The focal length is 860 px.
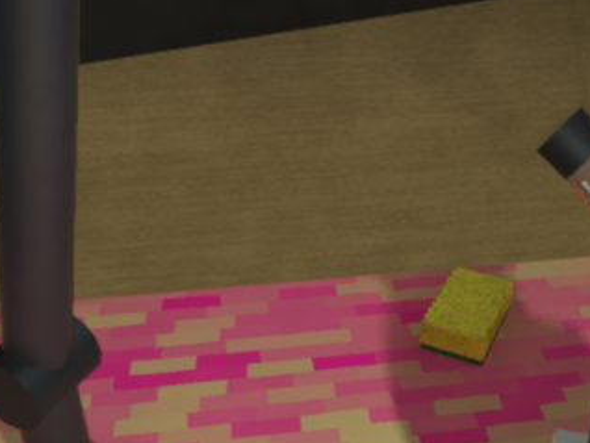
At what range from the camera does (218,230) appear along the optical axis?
6.994ft

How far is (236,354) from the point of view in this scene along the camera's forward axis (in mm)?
797

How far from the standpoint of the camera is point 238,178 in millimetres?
2335

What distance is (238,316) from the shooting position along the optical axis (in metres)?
0.843
